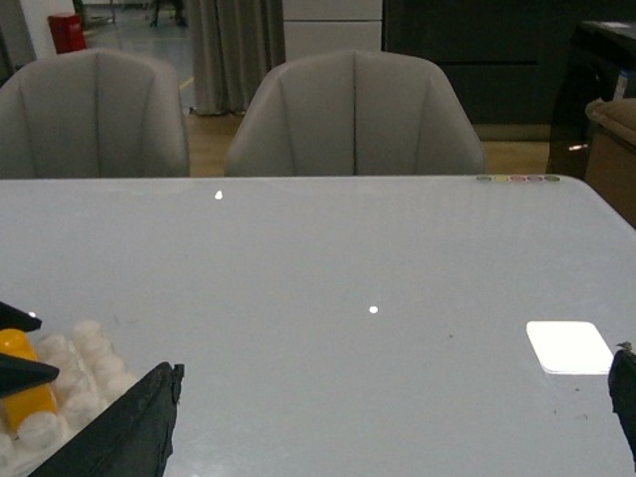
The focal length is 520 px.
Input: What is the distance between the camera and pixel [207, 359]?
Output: 19.6 in
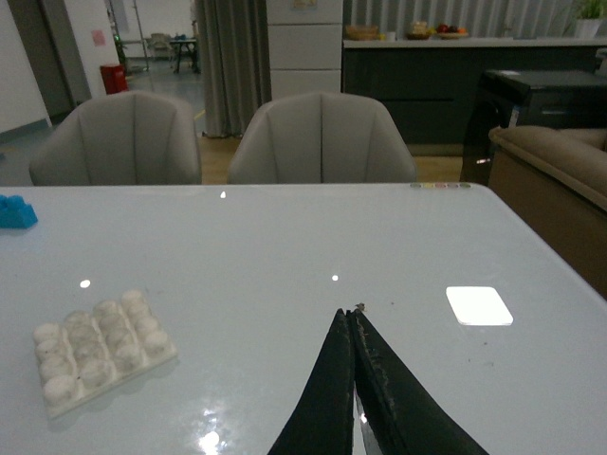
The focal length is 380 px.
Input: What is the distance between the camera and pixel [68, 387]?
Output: 14.4 in
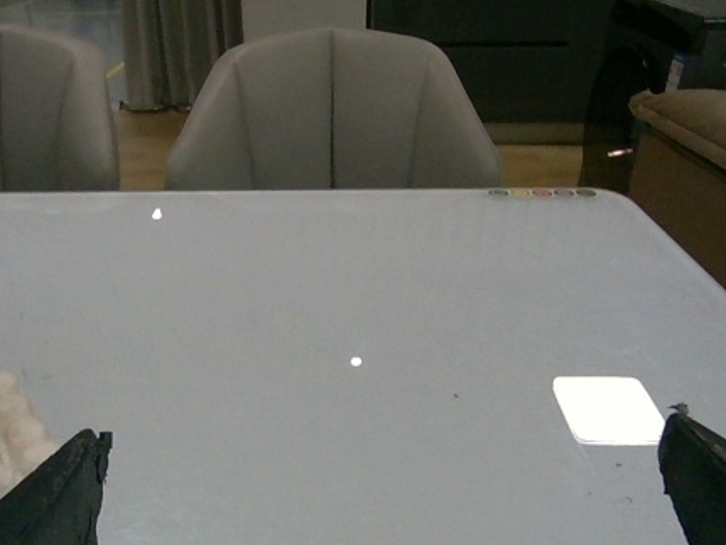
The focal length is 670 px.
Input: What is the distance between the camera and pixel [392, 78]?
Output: 39.1 in
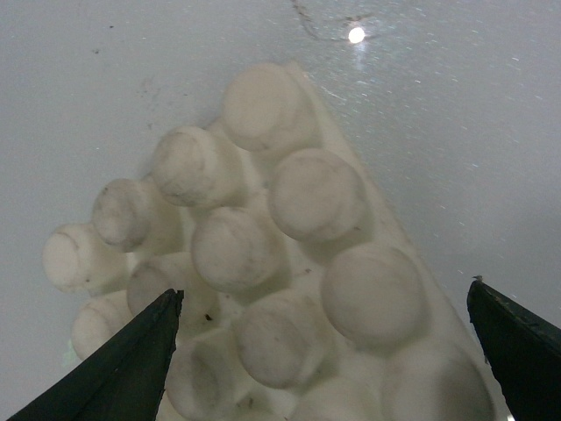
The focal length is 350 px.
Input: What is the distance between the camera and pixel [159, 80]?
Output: 6.1 in
